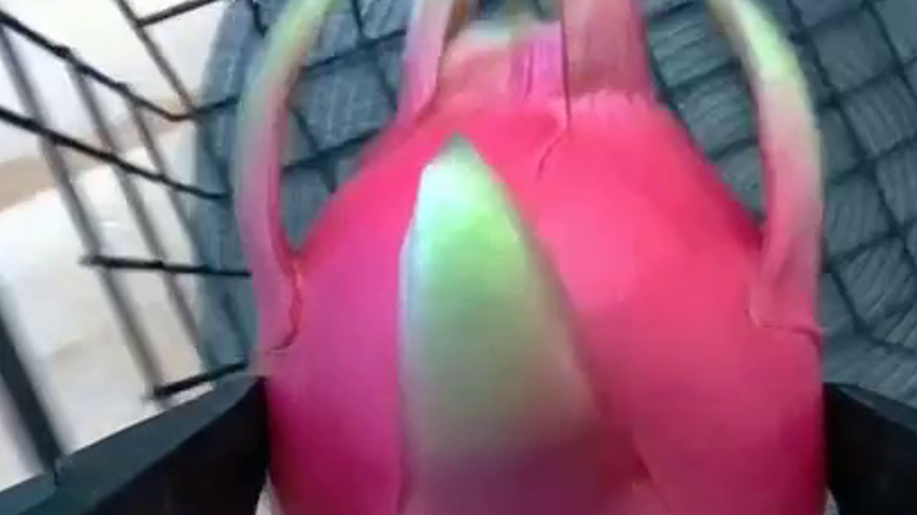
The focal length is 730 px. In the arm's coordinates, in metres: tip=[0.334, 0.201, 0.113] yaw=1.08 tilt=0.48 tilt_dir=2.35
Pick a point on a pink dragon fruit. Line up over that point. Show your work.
Pink dragon fruit: at (534, 306)
Going straight down, the gripper lands at: (560, 416)
Gap right in the picture ≈ -0.011 m
Gap up in the picture ≈ 0.014 m
Picture right, in the arm's axes = (cos(yaw), sin(yaw)) = (cos(1.08), sin(1.08)) = (0.471, 0.882)
Picture up, in the arm's axes = (-sin(yaw), cos(yaw)) = (-0.882, 0.471)
Move = gap right × picture right + gap up × picture up = -0.011 × (0.471, 0.882) + 0.014 × (-0.882, 0.471) = (-0.018, -0.003) m
Target = tip + move = (0.334, 0.201) + (-0.018, -0.003) = (0.316, 0.198) m
Length of the move = √((-0.018)² + (-0.003)²) = 0.018 m
Lined up to begin with (within 0.02 m)? 0.018 < 0.02, so yes
